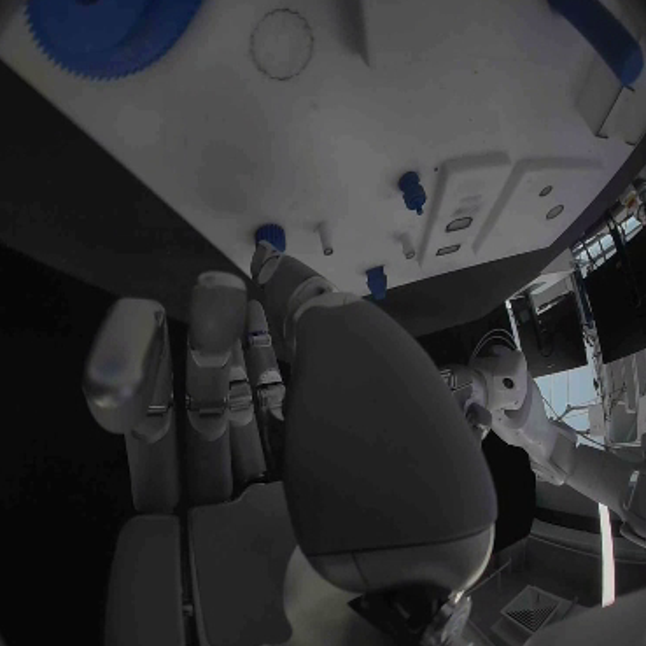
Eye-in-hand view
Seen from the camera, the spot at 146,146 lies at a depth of eight centimetres.
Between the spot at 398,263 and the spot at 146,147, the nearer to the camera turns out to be the spot at 146,147.
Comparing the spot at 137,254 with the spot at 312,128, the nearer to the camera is the spot at 312,128.
